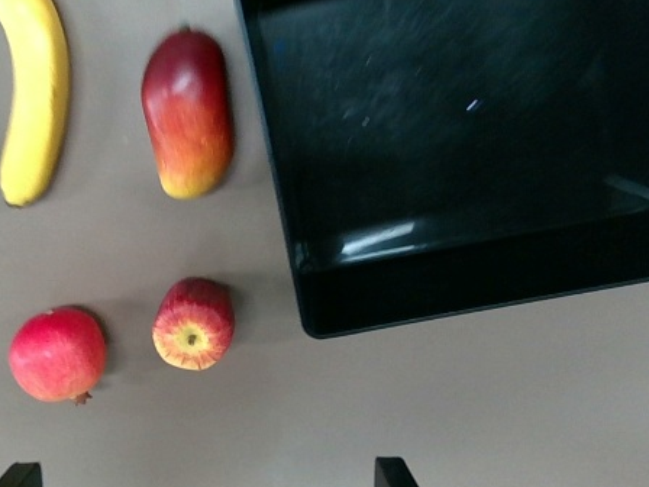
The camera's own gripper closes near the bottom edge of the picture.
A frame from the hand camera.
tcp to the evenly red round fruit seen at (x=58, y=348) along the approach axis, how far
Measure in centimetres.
28.7 centimetres.
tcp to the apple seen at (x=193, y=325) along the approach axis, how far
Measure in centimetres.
27.6 centimetres.
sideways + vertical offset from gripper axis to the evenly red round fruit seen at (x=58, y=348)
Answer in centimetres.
14.3 centimetres to the left, 3.5 centimetres down.
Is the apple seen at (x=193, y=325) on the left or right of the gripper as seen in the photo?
Left.
